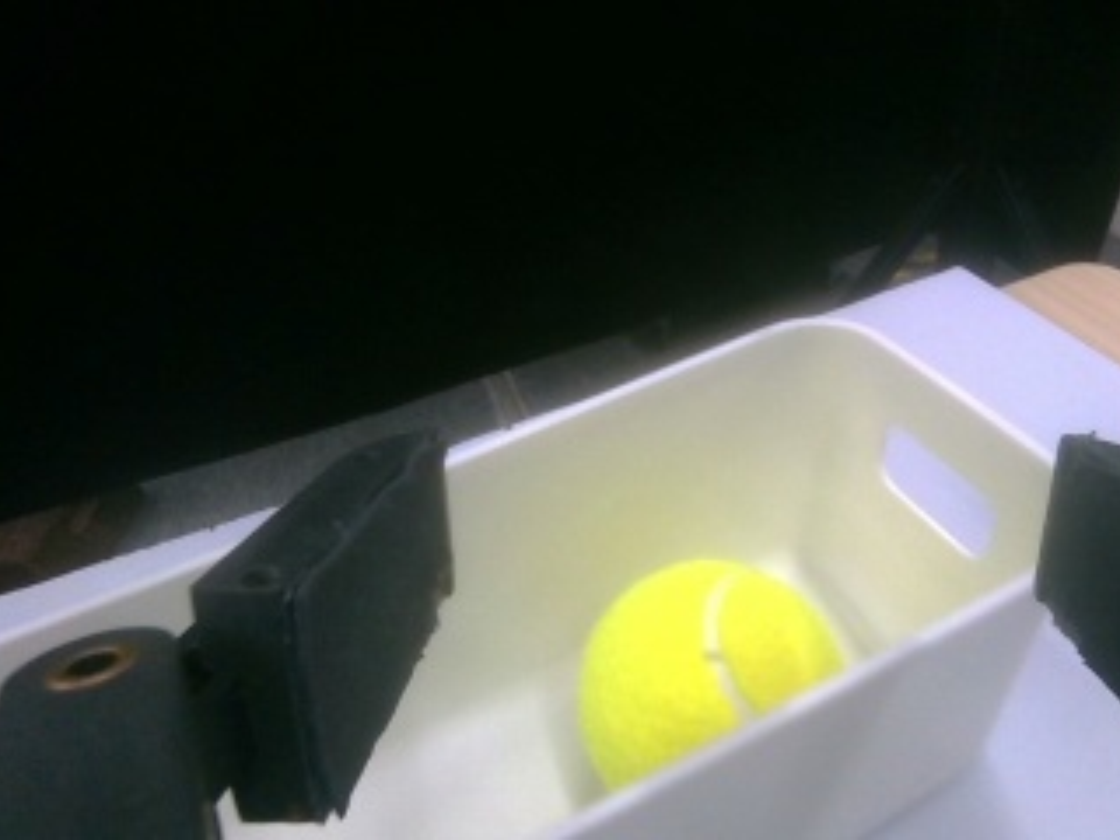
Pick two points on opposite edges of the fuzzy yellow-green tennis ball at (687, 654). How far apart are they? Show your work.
Actual size ≈ 6.0 cm
Endpoints: (582, 708), (801, 598)
Size in the image = sqrt((801 - 582)^2 + (708 - 598)^2) = 245 px
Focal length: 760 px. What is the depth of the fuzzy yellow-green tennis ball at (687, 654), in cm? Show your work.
Distance = focal length * actual size / size in the image = 760 * 6.0 / 245 = 18.6 cm
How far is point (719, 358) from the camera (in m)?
0.204
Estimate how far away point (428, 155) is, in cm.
101.4
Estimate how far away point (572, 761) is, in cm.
22.6
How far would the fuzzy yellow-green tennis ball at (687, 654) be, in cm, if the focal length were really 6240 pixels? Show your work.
Distance = focal length * actual size / size in the image = 6240 * 6.0 / 245 = 152.8 cm
